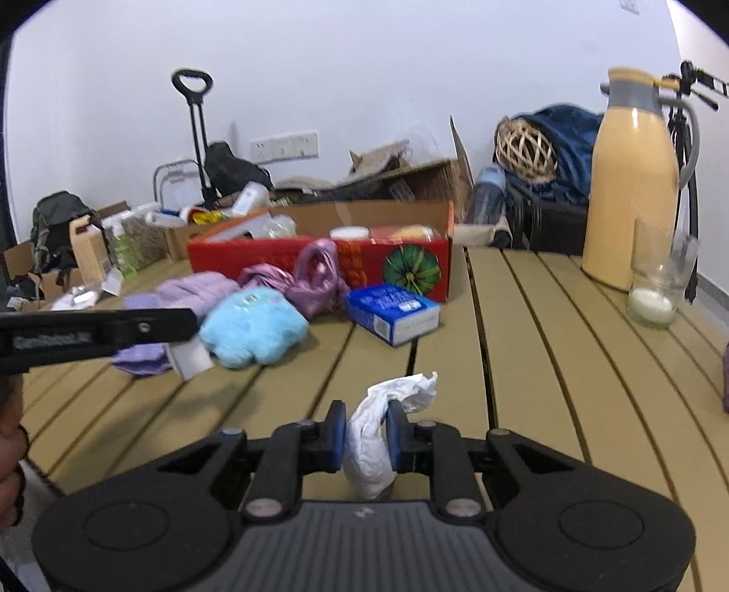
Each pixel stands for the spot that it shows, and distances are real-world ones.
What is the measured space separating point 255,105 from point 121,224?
28.86 inches

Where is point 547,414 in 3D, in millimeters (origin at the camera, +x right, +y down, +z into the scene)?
(118, 56, 194)

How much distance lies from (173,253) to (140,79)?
1.134 meters

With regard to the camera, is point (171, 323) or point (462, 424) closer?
point (171, 323)

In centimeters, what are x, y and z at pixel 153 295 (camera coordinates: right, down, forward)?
(-23.4, -3.7, 32.1)

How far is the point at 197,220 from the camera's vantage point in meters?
0.582

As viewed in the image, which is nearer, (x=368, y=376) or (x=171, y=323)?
(x=171, y=323)

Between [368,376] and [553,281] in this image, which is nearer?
[368,376]

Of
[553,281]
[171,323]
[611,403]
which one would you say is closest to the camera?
[171,323]

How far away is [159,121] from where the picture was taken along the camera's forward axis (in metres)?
1.003

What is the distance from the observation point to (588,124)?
2.055 ft

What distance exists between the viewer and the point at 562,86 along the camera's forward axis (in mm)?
716

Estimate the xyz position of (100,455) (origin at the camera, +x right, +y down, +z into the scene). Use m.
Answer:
(-0.188, 0.089, 0.172)

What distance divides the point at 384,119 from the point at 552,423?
1.017 m

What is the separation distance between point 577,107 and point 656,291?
71.8 cm

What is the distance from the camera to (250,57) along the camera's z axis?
0.851m

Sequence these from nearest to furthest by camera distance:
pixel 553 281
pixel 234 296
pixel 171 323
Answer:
pixel 171 323 → pixel 234 296 → pixel 553 281

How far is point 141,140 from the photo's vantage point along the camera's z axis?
1.051m

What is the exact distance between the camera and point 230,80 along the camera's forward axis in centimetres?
90.5

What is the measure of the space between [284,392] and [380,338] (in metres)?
0.097

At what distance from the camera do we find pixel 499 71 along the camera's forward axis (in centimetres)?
75.0

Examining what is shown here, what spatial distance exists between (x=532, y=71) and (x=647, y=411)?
3.466 ft

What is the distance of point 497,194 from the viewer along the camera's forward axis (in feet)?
1.983
